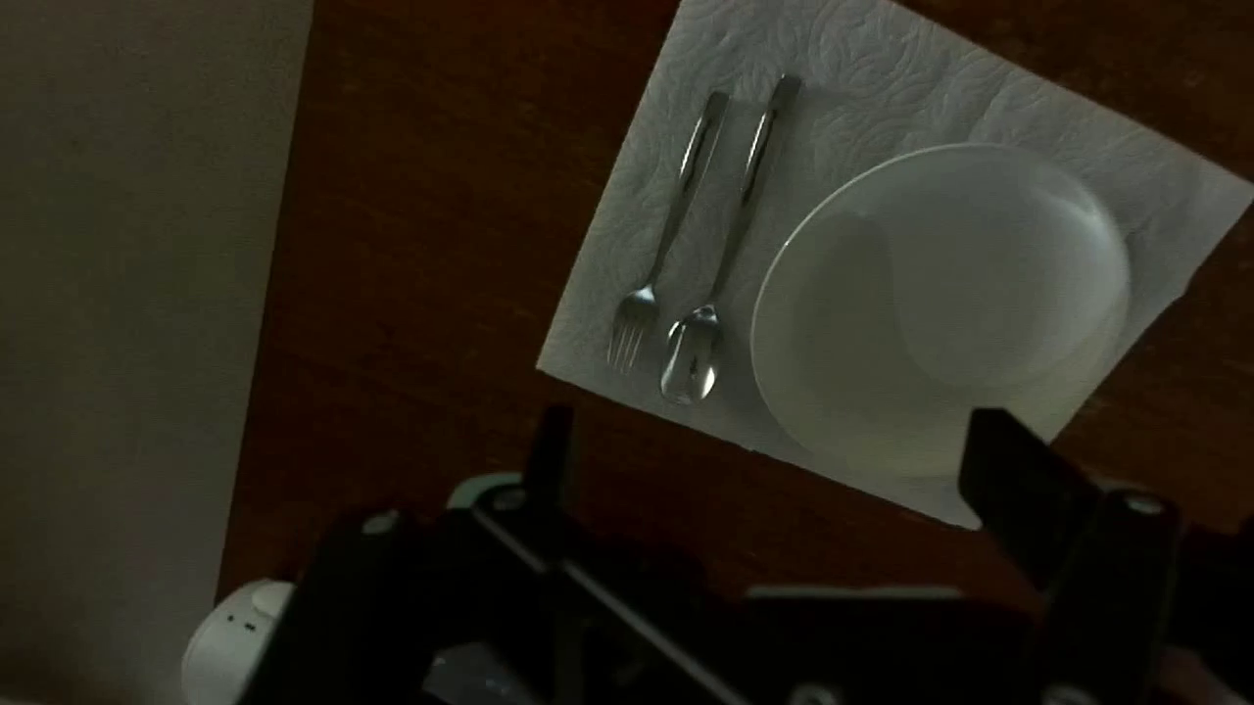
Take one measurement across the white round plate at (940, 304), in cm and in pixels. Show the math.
Actual span: about 22.8 cm
Edge pixels: (764, 401), (1115, 223)
Span in the image = sqrt((1115 - 764)^2 + (401 - 223)^2) = 394 px
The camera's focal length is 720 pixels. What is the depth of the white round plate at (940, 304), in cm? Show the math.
Distance from the camera = focal length * actual span / span in the image = 720 * 22.8 / 394 = 41.7 cm
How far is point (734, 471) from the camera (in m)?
0.52
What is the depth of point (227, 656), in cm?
49.8
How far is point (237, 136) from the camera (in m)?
1.15
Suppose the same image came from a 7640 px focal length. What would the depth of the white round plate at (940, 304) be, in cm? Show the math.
Distance from the camera = focal length * actual span / span in the image = 7640 * 22.8 / 394 = 442.1 cm
